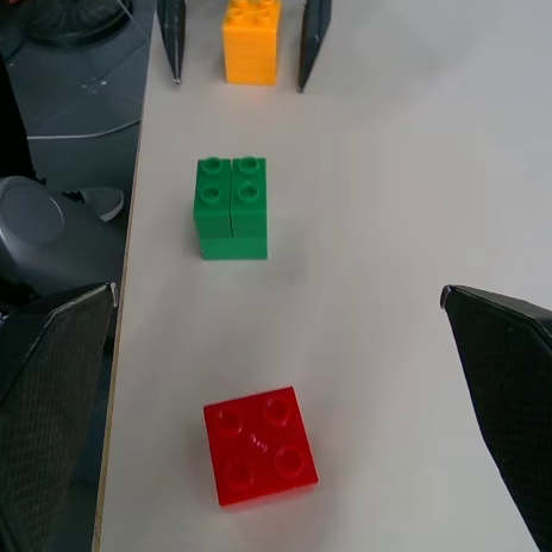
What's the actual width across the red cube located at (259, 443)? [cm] Approximately 3.0 centimetres
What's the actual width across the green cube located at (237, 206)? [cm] Approximately 3.0 centimetres
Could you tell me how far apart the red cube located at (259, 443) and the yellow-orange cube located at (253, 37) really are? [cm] Approximately 21.4 centimetres
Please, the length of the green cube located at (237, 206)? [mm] Approximately 45 millimetres
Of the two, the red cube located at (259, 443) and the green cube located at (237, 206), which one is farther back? The green cube
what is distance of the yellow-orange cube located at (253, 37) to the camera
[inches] Approximately 10.2 inches
